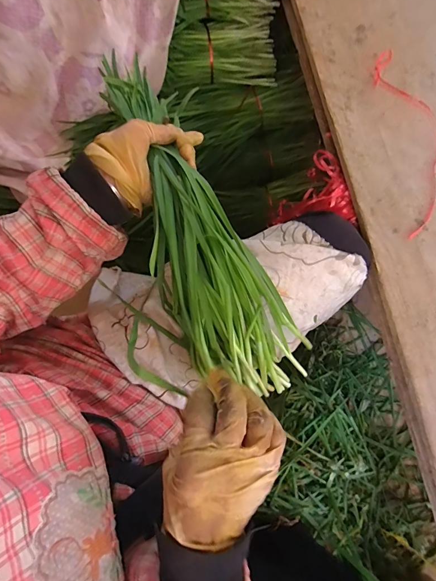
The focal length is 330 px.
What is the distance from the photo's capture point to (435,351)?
35.9 cm

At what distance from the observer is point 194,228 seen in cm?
31.6

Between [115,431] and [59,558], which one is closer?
[59,558]

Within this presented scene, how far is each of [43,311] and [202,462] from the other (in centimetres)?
22.0

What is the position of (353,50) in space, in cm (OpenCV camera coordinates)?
(19.0, -33.5, 47.3)

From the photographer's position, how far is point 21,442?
0.219m

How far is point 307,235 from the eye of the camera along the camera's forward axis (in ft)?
1.177

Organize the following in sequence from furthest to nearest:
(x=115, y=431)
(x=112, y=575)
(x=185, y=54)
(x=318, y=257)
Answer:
1. (x=185, y=54)
2. (x=318, y=257)
3. (x=115, y=431)
4. (x=112, y=575)

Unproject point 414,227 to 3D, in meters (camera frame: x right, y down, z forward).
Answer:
(0.235, -0.075, 0.396)

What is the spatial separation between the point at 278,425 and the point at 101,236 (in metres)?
0.226

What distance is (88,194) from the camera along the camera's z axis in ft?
1.042

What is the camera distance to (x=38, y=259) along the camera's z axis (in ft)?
0.980

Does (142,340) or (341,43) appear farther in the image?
(341,43)

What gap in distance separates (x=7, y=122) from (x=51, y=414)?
0.520 m

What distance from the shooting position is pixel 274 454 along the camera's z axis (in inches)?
9.54

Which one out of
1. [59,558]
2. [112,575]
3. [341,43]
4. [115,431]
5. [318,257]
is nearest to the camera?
[59,558]

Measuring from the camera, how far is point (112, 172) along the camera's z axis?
0.305 m

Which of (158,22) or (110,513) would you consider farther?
(158,22)

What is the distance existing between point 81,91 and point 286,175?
0.385m

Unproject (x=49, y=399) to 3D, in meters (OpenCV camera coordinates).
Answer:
(-0.133, 0.087, 0.264)

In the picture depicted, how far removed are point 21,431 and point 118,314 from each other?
0.179 meters

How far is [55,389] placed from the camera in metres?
0.274

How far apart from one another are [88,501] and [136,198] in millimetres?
254
